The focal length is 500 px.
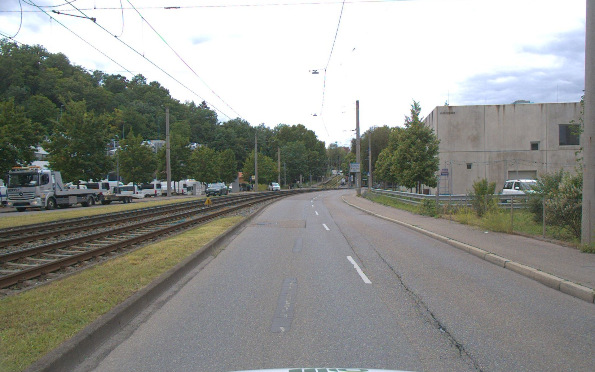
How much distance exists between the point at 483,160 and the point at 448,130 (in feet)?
12.3

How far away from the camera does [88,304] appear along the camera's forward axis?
5631 millimetres

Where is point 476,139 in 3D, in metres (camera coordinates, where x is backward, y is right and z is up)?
(-41.68, 14.50, 3.42)

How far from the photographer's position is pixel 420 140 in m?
36.4

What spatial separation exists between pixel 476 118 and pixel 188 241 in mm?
34566

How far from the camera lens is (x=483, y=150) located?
137ft

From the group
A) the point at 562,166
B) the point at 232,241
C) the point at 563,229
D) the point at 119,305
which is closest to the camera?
the point at 119,305

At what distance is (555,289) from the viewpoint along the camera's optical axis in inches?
309

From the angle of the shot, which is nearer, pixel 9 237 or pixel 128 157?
pixel 9 237

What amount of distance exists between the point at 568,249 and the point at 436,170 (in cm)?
2543

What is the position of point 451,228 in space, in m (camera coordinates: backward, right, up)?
(-16.91, 5.02, -1.47)

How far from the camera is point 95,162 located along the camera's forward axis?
47816 mm

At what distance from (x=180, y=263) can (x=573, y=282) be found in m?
6.36

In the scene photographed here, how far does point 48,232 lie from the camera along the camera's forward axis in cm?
1708

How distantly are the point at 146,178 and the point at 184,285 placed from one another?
53.4 metres

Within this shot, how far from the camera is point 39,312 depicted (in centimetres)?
531

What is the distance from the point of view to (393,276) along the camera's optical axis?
28.8 feet

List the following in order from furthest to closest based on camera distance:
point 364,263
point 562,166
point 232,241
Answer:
point 562,166 > point 232,241 > point 364,263

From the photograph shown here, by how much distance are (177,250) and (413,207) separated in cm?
2011

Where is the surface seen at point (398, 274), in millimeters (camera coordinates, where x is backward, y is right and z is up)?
(-8749, 1678, -1525)

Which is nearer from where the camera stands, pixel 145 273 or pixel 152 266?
pixel 145 273

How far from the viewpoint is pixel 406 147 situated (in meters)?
36.4
